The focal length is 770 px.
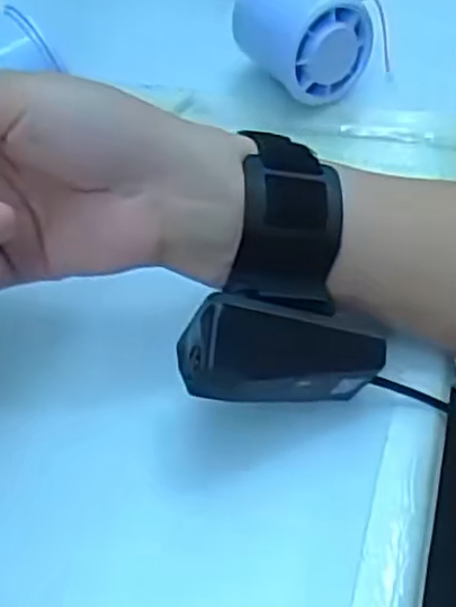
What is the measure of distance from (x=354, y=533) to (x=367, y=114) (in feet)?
0.760

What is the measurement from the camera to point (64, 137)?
245 mm

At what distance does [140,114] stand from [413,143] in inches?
7.22

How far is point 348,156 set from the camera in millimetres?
386

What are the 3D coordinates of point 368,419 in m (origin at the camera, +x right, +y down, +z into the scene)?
(0.054, 0.044, 0.286)

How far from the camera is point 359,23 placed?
38.8 centimetres

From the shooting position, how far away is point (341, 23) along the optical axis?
1.252 ft

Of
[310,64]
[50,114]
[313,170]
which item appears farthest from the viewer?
[310,64]

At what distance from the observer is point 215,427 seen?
11.32 inches

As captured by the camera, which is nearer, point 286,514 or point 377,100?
point 286,514

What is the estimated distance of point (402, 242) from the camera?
0.288 metres

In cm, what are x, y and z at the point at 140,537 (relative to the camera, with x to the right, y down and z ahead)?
(-2.9, 7.9, 26.5)

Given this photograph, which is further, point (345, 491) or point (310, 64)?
point (310, 64)

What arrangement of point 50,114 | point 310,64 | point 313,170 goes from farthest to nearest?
1. point 310,64
2. point 313,170
3. point 50,114

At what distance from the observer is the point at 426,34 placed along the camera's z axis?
1.455 feet

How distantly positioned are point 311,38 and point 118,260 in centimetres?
17.7

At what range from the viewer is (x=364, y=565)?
253 millimetres

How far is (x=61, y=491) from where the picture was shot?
0.279 metres

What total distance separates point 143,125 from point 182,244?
4.1 centimetres

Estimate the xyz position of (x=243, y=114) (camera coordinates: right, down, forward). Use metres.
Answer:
(0.009, -0.097, 0.396)

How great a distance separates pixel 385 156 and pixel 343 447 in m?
0.170

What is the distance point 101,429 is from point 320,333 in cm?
9.2
